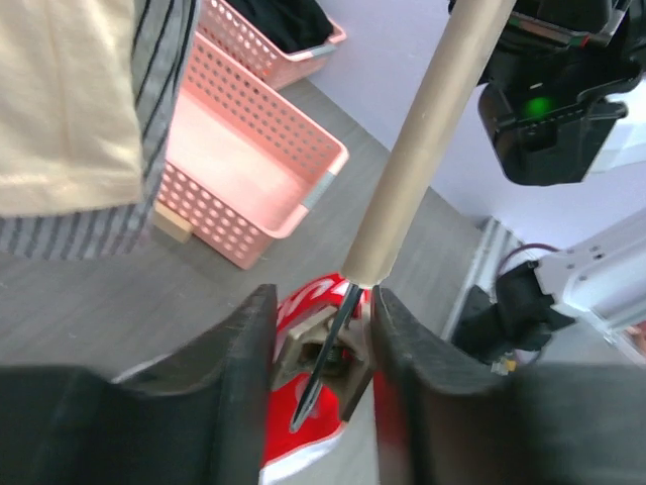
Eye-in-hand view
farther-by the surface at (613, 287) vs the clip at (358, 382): 322 mm
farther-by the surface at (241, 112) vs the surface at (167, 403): 553 mm
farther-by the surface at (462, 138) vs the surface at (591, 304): 306 mm
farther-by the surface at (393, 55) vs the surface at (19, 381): 728 mm
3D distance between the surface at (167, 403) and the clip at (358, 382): 92 mm
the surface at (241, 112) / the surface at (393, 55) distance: 321 mm
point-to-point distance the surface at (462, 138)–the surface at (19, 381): 815 mm
